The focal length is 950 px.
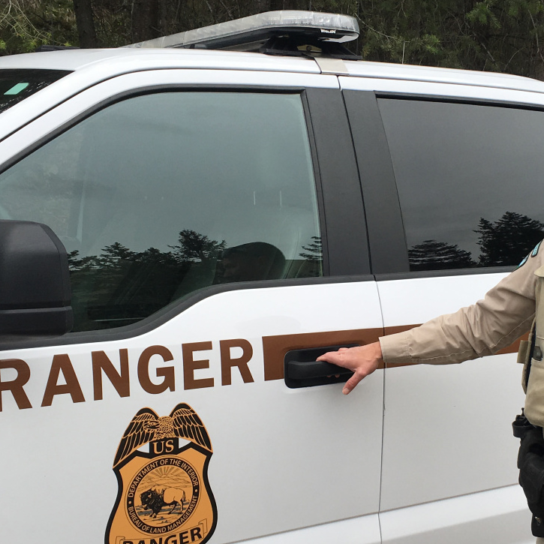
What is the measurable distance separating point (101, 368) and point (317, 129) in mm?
945

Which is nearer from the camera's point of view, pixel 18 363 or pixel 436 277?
pixel 18 363

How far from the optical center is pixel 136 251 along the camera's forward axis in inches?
93.3

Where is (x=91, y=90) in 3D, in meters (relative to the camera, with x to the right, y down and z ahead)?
(-0.43, -0.43, 2.34)

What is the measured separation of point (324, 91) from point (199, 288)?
72cm

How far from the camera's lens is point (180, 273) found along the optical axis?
241cm

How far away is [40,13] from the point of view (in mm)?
5930

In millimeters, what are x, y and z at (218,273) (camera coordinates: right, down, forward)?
(-136, 4, 2469)

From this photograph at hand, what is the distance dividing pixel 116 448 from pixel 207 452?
0.24 metres

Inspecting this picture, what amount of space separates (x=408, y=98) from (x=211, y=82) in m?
0.67

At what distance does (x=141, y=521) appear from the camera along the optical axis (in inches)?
88.2

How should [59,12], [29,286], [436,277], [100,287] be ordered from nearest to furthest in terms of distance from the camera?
[29,286], [100,287], [436,277], [59,12]

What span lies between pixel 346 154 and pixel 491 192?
58 centimetres

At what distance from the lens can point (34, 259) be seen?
5.90 feet

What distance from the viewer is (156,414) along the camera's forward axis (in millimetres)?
2247

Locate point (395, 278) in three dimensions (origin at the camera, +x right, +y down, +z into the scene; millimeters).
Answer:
(353, 17, 2707)

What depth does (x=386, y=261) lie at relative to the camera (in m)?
2.71

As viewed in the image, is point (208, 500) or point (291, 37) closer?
point (208, 500)

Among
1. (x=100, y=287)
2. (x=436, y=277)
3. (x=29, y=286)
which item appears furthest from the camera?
(x=436, y=277)

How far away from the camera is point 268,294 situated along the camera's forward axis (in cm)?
247

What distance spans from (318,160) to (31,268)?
1086 mm

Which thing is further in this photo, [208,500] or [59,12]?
[59,12]

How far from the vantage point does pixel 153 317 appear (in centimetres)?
233
